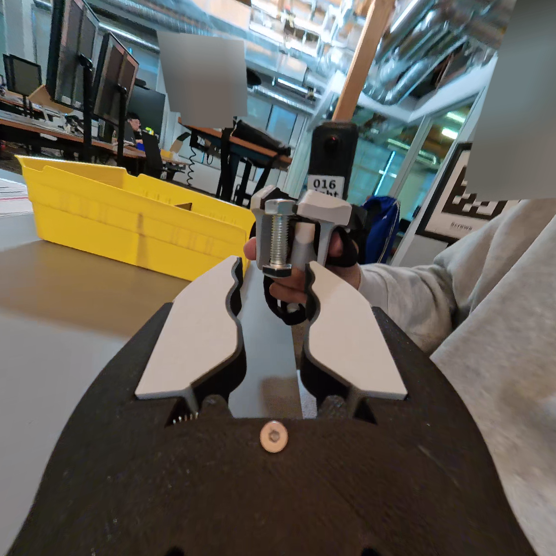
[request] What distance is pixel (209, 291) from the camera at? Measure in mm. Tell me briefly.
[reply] Measured from the camera, pixel (209, 291) is 100mm away.
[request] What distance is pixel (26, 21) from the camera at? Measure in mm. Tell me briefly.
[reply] Measured from the camera, pixel (26, 21) is 4578mm away.
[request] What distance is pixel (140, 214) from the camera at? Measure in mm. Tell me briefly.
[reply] Measured from the camera, pixel (140, 214) is 298mm away.
